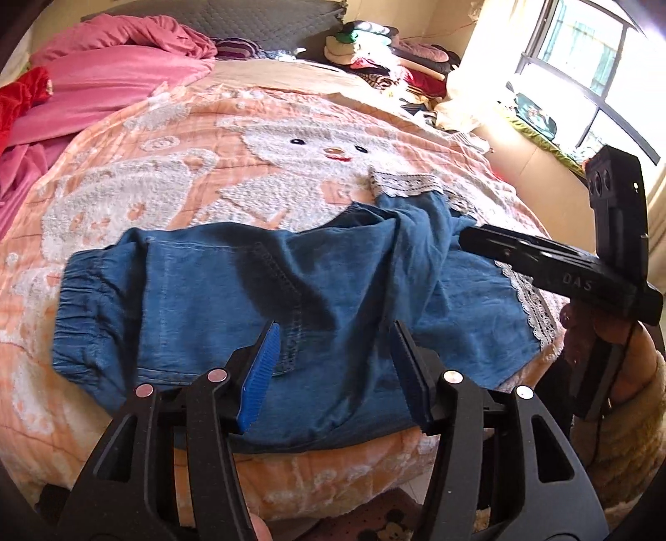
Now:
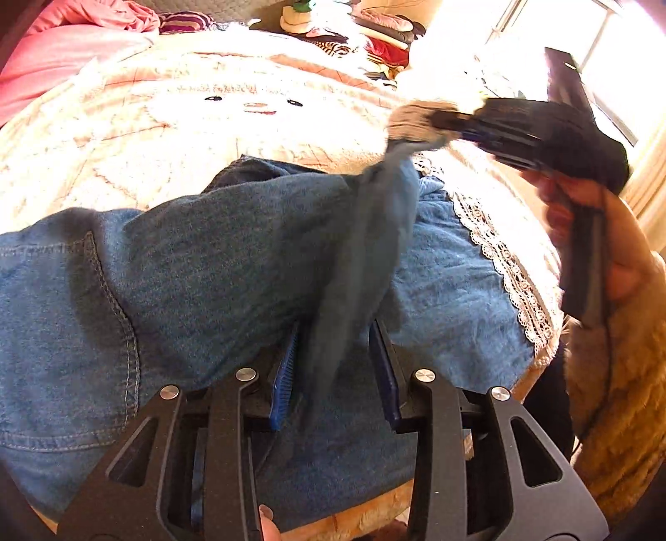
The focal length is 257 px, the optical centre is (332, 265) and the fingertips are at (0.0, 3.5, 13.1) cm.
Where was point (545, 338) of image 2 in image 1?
[550, 338]
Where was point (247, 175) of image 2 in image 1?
[361, 218]
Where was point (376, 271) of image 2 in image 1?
[428, 281]
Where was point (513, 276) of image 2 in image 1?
[526, 291]
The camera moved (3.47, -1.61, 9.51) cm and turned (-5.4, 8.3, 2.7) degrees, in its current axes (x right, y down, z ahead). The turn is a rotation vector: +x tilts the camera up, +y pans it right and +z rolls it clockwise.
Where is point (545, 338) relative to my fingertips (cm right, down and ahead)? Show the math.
Same point in image 1: (550, 338)
Lens distortion: too large to triangulate
Estimated depth ≈ 18.5 cm
Right of the camera ≈ 21.6 cm
Down from the camera ≈ 7.4 cm
Offset = (right, down, depth) − fingertips = (21.6, 7.4, 18.5) − (0.0, 3.5, 13.1) = (21.6, 3.9, 5.4) cm
Would the fingertips close on that exact spot? no
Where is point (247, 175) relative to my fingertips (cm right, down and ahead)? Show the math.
Same point in image 1: (361, 218)
Lens distortion: too large to triangulate
Estimated depth ≈ 12.5 cm
Right of the camera ≈ -4.5 cm
Down from the camera ≈ -4.8 cm
Offset = (right, down, depth) − fingertips = (-4.5, -4.8, 12.5) − (0.0, 3.5, 13.1) = (-4.5, -8.3, -0.6) cm
Would the fingertips close on that exact spot? no
